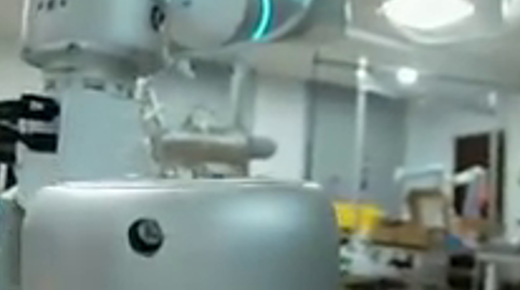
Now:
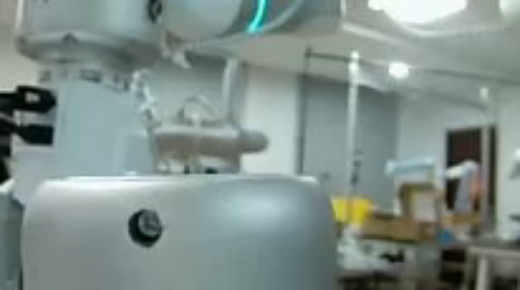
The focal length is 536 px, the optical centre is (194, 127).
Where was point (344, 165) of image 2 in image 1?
[353, 171]
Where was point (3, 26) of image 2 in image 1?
[10, 34]
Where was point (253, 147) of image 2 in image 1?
[261, 153]
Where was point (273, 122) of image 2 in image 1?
[282, 128]
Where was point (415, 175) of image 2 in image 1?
[423, 181]
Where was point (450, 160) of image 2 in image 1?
[458, 165]
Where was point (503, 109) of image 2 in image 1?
[511, 114]
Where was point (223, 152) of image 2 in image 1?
[231, 158]
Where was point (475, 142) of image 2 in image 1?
[484, 147]
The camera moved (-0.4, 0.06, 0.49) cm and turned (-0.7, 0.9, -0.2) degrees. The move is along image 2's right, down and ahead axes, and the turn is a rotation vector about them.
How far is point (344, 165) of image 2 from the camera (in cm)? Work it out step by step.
Match in image 1: (353, 171)
Lens distortion: too large to triangulate
Depth ≈ 478.8 cm
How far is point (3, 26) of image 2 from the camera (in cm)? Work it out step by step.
Match in image 1: (10, 34)
Lens distortion: too large to triangulate
Depth ≈ 463.6 cm
